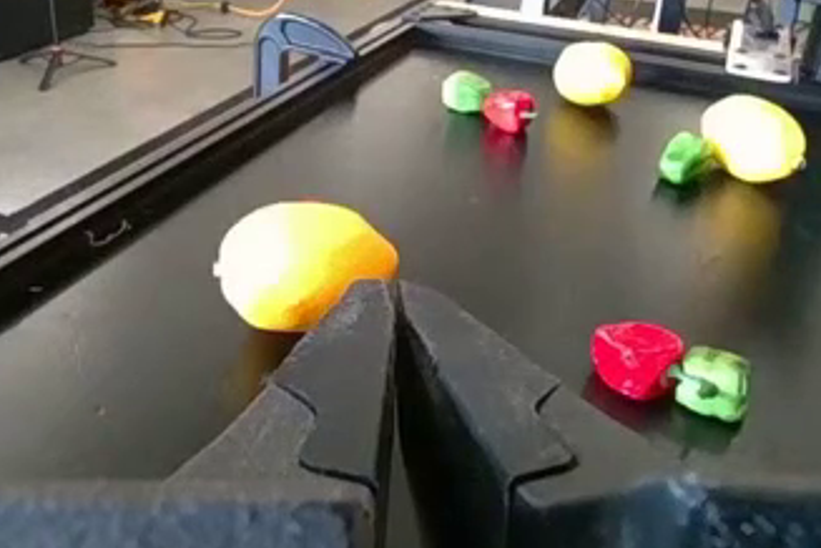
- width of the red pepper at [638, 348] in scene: 0.032 m.
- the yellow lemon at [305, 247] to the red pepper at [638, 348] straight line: 0.143 m.
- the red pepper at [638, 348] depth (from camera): 0.330 m.
